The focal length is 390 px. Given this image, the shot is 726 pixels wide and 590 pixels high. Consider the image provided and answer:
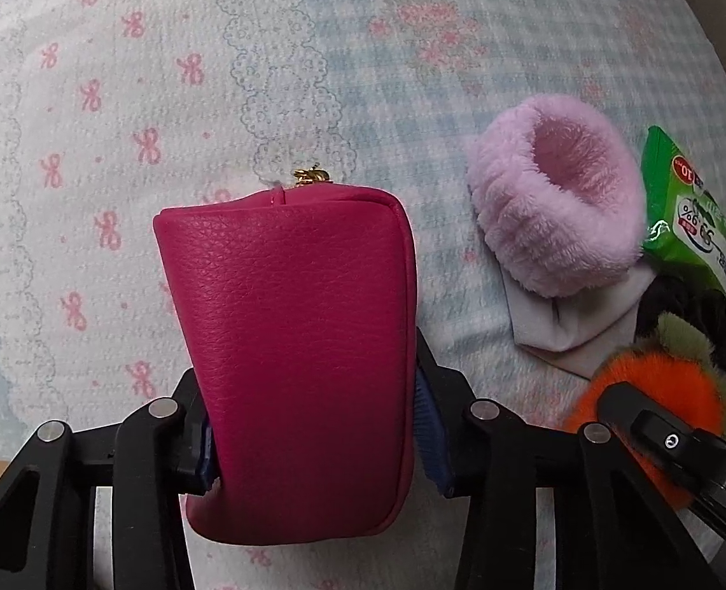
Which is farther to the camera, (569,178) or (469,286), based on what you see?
(469,286)

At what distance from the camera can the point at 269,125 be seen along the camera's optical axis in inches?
5.38

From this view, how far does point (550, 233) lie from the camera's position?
0.110m

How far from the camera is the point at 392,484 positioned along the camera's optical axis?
9.4 centimetres

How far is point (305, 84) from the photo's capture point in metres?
0.138

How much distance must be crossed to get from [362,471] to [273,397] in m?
0.030

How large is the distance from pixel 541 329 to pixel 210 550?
6.78 inches

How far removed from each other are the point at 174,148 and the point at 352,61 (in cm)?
8.1

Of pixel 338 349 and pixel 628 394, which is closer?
pixel 338 349

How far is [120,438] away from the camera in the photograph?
66 mm

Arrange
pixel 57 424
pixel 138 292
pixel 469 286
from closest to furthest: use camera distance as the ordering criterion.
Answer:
pixel 57 424 < pixel 138 292 < pixel 469 286

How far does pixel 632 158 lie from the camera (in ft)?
0.360

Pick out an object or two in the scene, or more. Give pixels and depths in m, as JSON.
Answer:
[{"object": "pink fluffy cuff", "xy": [554, 196], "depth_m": 0.105}, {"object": "magenta leather pouch", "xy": [299, 357], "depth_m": 0.083}, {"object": "bedspread", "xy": [135, 69], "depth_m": 0.123}, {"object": "white cloth", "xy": [572, 317], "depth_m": 0.148}]

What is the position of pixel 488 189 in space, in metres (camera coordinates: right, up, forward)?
(0.041, 0.033, 0.120)

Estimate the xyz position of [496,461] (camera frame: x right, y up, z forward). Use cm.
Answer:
(2.6, -3.3, 6.9)

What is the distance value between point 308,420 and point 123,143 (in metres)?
0.127

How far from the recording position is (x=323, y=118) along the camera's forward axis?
14.0 centimetres

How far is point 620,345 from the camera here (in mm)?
170
